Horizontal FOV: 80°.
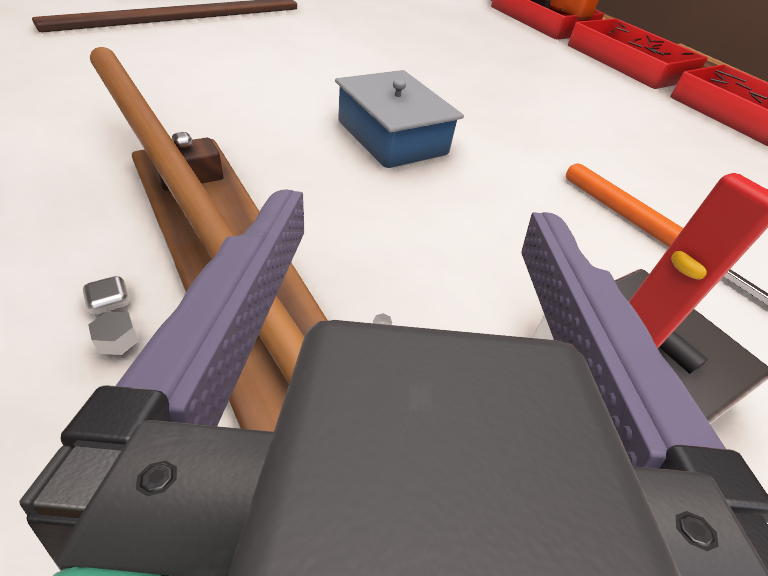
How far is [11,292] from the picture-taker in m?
0.363

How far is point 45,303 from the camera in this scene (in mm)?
359

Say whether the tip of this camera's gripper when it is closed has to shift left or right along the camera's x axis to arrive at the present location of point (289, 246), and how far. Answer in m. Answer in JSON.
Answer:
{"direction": "left", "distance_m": 0.041}

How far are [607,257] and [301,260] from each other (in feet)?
1.032

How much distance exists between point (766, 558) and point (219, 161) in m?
0.480

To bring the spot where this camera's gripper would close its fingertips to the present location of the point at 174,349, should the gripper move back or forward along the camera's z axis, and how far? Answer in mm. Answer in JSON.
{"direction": "back", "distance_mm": 76}

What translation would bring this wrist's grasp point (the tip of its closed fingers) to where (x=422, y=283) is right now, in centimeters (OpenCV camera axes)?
(2.4, 2.0, 25.4)

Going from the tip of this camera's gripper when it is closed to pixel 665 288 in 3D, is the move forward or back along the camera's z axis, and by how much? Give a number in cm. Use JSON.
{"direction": "forward", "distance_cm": 8.4}

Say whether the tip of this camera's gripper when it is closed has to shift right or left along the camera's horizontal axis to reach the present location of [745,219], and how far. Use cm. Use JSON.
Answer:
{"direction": "right", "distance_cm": 15.3}

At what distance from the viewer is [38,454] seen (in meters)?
0.281

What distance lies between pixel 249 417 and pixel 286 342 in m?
0.053

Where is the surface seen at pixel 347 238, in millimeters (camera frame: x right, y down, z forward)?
(-36, -49, 453)

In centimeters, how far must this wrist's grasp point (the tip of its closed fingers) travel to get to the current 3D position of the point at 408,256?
27.8

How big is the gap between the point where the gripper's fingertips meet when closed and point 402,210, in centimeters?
33.4

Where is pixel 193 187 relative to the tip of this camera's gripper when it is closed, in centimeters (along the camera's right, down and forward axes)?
(-17.0, -6.0, 21.4)

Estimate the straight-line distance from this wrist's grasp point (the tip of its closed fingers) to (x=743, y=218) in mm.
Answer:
158

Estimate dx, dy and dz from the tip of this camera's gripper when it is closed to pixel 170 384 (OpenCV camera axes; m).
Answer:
(-0.050, 0.041, -0.084)

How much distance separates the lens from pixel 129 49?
70.1cm

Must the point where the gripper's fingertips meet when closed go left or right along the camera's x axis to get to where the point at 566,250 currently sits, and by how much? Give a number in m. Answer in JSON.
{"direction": "right", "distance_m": 0.044}

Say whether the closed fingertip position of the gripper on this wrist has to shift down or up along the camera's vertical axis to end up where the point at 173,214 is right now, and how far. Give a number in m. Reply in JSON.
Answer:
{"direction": "up", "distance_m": 0.045}
